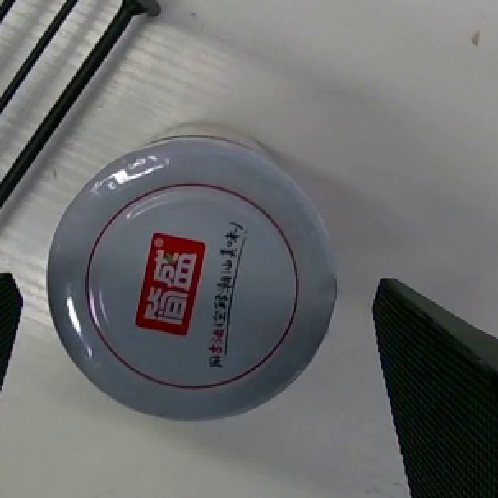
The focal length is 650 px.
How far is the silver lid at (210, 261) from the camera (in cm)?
13.6
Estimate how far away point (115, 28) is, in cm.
21.4
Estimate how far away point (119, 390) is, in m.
0.14
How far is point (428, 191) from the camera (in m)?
0.22
